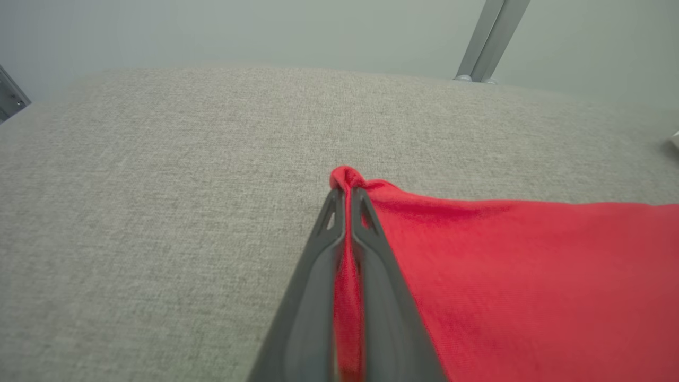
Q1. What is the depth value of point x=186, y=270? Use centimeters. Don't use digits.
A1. Ten centimetres

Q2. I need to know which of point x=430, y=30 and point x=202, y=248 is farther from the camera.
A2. Point x=430, y=30

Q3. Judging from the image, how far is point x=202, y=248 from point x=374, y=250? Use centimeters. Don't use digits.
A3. Eight centimetres

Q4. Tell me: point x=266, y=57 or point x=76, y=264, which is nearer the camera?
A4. Point x=76, y=264

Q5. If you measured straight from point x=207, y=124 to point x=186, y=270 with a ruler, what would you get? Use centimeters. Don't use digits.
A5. Ten centimetres

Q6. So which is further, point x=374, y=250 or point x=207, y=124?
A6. Point x=207, y=124

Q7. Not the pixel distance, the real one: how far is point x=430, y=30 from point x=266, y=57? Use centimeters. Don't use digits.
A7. Thirty-one centimetres

